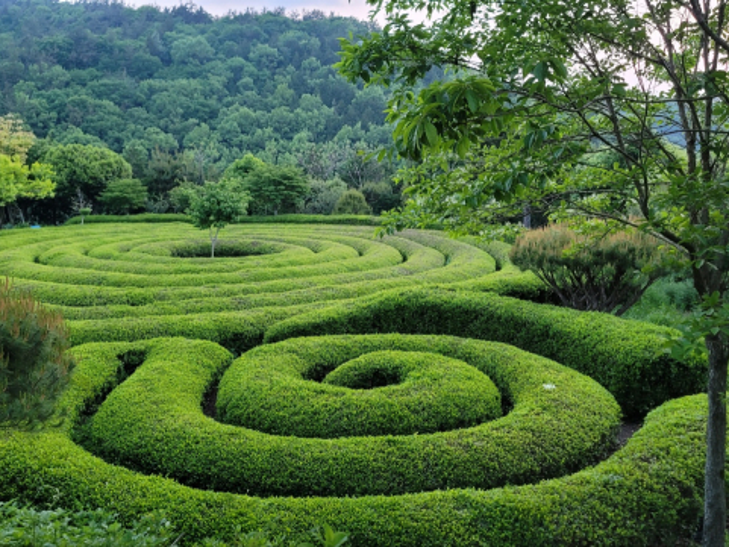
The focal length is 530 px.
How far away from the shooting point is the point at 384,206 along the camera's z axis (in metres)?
48.2

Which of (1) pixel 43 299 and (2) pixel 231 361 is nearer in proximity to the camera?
(2) pixel 231 361

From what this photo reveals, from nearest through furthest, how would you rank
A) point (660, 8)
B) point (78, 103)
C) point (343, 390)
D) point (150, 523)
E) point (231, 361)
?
point (660, 8) → point (150, 523) → point (343, 390) → point (231, 361) → point (78, 103)

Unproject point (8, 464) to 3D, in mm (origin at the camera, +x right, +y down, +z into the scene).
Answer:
(-4008, 2149, 5959)

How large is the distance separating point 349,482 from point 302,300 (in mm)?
7670

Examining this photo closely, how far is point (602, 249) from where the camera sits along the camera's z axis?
35.4ft

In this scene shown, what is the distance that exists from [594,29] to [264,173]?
40136mm

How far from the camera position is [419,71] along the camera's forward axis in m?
3.74

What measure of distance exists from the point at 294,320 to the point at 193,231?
21.7 metres

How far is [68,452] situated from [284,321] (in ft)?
16.9

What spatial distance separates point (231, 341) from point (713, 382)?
844 centimetres

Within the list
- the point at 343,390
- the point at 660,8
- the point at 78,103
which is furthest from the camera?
the point at 78,103

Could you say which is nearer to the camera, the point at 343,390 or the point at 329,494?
the point at 329,494

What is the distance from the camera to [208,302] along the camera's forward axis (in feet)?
41.7

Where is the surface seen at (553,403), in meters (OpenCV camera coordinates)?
(2.62, 1.80, 7.31)

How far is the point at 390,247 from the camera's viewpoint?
2206cm

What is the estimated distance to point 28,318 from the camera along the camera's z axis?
536 cm

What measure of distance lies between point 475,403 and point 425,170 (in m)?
3.82

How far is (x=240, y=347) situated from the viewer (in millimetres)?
10934

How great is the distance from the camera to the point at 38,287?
14138 millimetres

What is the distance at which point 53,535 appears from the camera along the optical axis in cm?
364

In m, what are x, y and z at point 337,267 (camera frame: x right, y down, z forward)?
(-0.89, -0.20, 17.28)

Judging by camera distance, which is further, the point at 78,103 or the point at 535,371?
the point at 78,103
